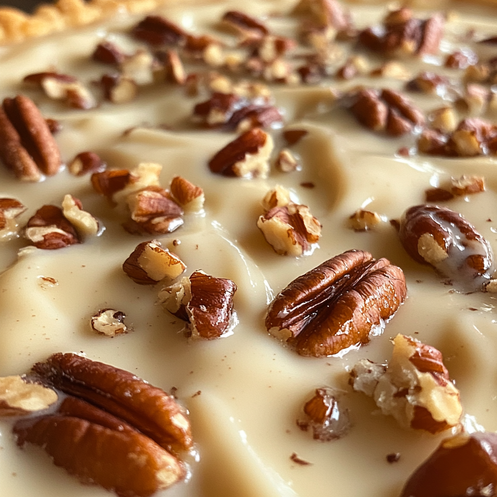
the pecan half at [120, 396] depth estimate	5.8 inches.
